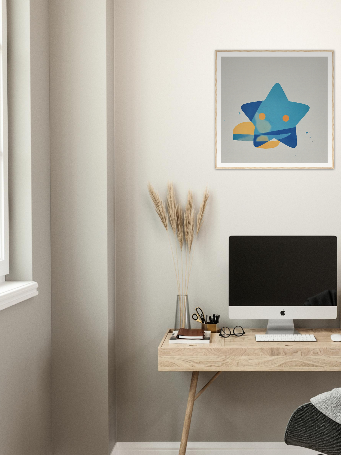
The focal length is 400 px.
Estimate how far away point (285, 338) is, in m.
1.912
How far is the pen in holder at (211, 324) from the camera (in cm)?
205.7
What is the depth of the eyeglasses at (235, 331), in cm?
205.7
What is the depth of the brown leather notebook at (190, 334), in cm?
191.1
